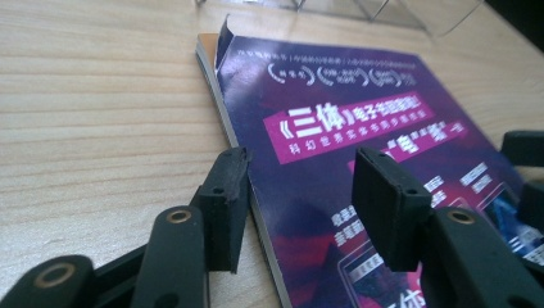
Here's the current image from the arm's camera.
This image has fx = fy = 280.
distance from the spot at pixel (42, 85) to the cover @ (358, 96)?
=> 15.6 cm
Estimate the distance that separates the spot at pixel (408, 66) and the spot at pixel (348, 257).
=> 17.1 cm
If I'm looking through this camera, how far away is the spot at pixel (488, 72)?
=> 28.9 cm
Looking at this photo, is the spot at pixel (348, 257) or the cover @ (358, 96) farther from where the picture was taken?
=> the cover @ (358, 96)
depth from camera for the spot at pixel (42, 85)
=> 11.3 cm
